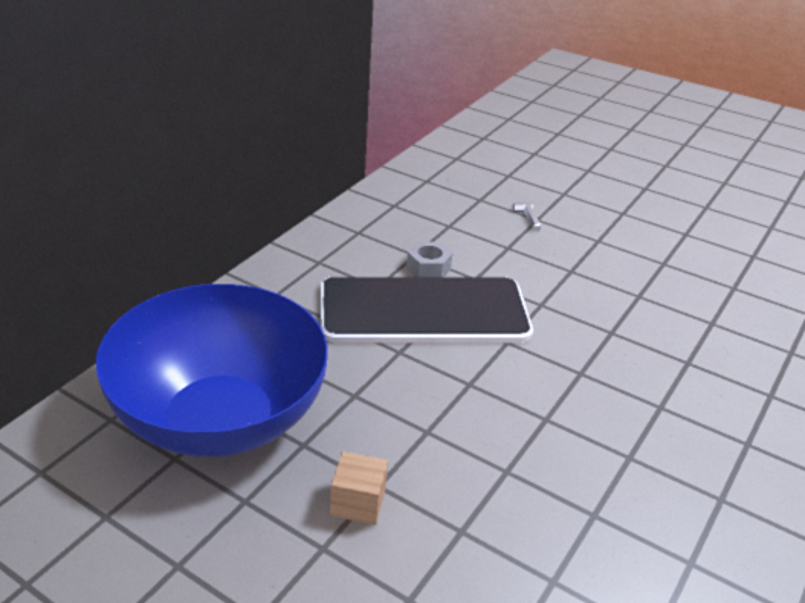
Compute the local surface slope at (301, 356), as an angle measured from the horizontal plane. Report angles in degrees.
54 degrees
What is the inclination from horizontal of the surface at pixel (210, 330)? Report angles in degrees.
51 degrees
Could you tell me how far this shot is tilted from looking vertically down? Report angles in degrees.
54 degrees
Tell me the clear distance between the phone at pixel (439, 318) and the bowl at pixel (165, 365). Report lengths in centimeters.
5 cm
